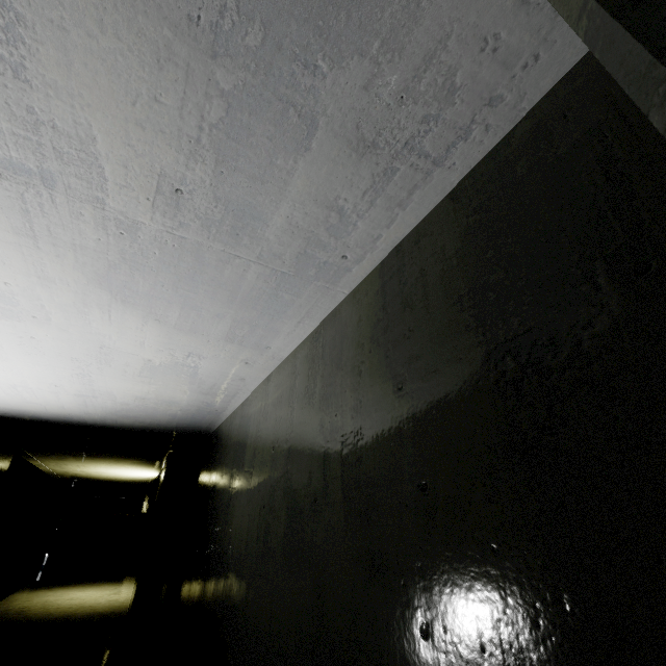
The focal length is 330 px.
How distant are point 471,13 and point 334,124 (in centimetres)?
61

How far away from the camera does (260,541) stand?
9.39 ft

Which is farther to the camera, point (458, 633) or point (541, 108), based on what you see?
point (541, 108)

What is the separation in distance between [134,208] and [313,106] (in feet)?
3.91

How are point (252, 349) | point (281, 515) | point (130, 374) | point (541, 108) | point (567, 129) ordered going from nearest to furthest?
point (567, 129)
point (541, 108)
point (281, 515)
point (252, 349)
point (130, 374)

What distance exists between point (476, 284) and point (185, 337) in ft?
8.99

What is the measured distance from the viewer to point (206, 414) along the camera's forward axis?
5496mm

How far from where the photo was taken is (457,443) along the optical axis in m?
1.32

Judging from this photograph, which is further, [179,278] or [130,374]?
[130,374]

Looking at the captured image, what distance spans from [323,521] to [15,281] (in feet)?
9.33

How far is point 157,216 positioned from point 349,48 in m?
1.36

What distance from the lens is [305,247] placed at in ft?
7.11

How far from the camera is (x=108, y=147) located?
1607mm

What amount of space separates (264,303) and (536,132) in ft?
6.65

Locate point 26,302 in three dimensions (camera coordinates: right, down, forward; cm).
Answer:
(-253, -25, 275)

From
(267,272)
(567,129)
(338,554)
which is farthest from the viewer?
(267,272)

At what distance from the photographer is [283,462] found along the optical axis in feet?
9.37

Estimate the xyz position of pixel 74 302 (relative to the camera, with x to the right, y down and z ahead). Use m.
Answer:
(-2.13, -0.25, 2.74)

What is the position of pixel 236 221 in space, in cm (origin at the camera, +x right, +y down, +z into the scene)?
(-57, -67, 199)

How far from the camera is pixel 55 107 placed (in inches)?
57.4

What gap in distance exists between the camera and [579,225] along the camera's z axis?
1.10 m

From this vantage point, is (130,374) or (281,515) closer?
(281,515)

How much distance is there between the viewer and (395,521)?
4.93 feet
